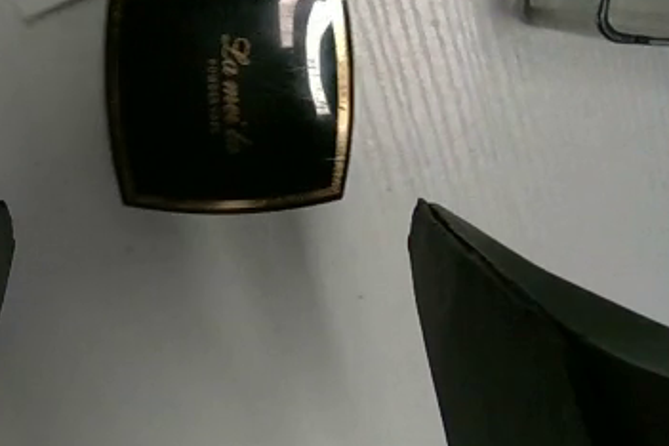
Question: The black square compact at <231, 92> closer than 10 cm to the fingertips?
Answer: Yes

